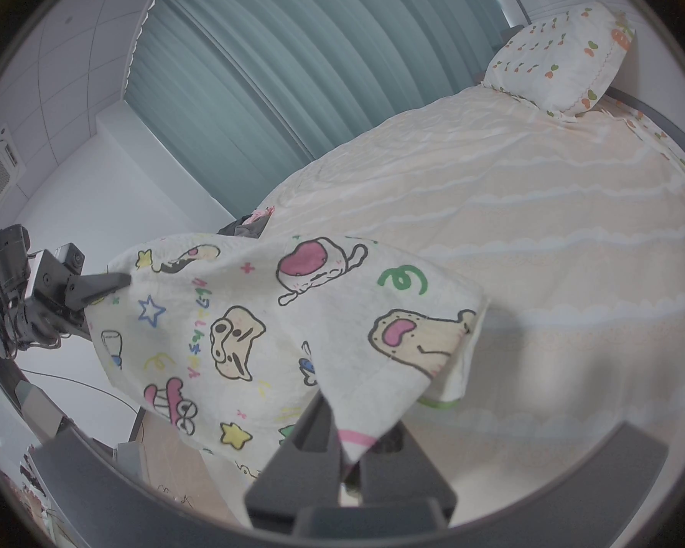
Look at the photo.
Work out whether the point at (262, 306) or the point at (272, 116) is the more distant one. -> the point at (272, 116)
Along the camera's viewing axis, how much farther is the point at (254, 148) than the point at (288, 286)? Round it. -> 150cm
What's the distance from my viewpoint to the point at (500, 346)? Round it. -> 12cm
